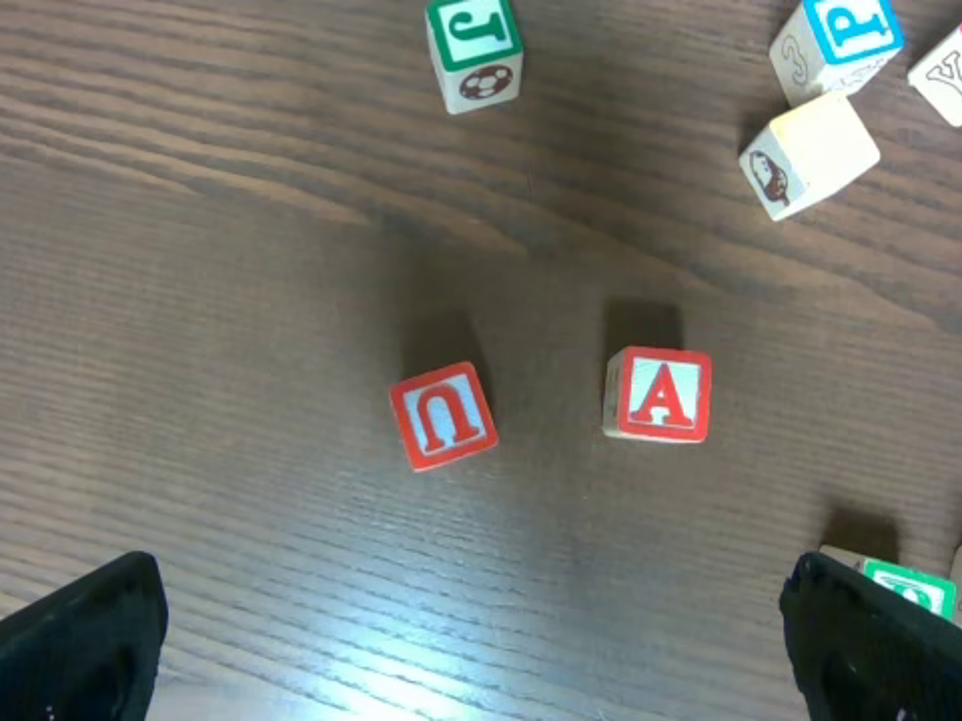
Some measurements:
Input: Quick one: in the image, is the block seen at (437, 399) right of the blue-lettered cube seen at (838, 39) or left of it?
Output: left
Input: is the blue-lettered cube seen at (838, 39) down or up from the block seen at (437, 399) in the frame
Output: up
